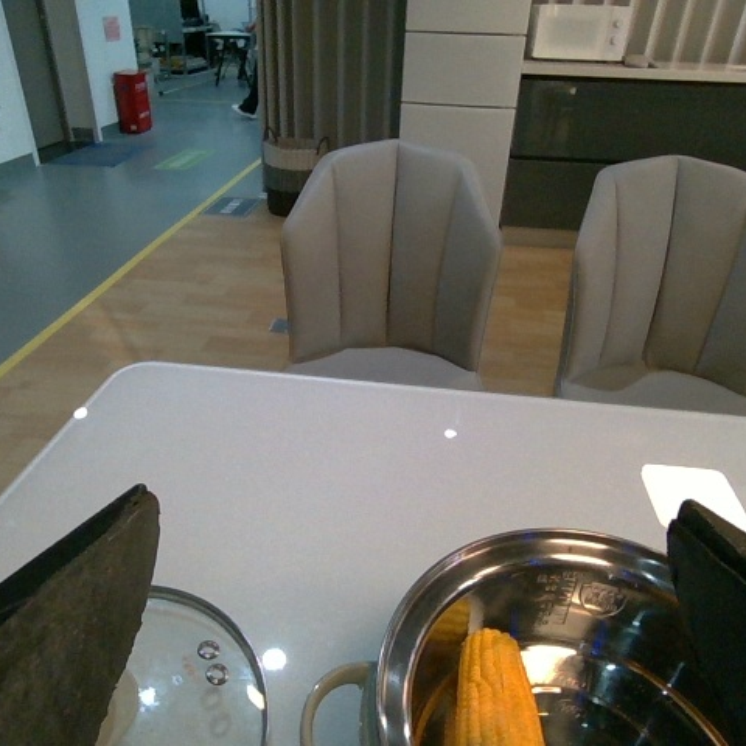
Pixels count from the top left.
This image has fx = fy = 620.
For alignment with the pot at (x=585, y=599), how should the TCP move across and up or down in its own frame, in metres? Right: 0.137 metres / down: 0.244 metres
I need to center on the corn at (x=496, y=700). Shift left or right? Right
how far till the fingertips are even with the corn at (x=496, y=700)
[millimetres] 131 millimetres
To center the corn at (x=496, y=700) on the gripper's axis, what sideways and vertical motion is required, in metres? Right: 0.070 metres / down: 0.255 metres
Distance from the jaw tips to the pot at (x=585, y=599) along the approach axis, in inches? 7.5 inches
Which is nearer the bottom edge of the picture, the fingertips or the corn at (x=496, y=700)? The corn at (x=496, y=700)
